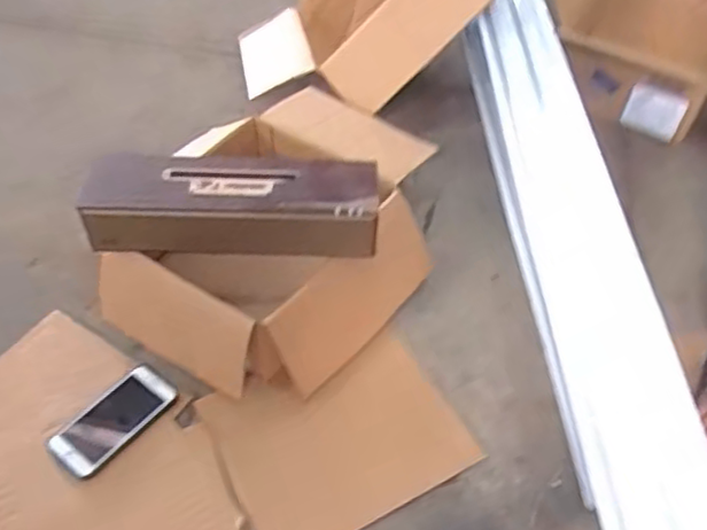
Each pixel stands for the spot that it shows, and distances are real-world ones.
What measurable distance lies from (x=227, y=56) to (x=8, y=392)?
846 mm

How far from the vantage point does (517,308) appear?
109.3 centimetres

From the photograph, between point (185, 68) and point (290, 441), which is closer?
point (290, 441)

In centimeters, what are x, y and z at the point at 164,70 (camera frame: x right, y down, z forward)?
(-39.9, -41.1, 150.4)

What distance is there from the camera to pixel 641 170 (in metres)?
1.357

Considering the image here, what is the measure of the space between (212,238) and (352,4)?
78.8 cm

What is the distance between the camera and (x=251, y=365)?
38.61 inches

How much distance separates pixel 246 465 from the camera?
0.916m

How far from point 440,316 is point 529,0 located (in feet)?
2.046

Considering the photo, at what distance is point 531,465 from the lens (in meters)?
0.905

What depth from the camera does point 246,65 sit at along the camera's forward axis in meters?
1.479

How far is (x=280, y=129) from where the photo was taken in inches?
45.32

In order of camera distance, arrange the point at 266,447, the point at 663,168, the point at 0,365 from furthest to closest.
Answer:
the point at 663,168 → the point at 0,365 → the point at 266,447

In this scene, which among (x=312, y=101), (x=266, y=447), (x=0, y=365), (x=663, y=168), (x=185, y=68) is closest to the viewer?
(x=266, y=447)

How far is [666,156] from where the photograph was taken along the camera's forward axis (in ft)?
4.406

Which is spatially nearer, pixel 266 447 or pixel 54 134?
pixel 266 447

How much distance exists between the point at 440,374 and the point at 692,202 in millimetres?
599

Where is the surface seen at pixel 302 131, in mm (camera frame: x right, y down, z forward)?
(-81, -212, 1132)

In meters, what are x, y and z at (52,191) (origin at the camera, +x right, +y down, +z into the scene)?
(-0.542, -0.133, 1.281)

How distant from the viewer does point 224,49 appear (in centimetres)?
152.9

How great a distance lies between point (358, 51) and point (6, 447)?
2.702 feet

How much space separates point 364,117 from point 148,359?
520 mm

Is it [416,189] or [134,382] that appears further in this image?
[416,189]
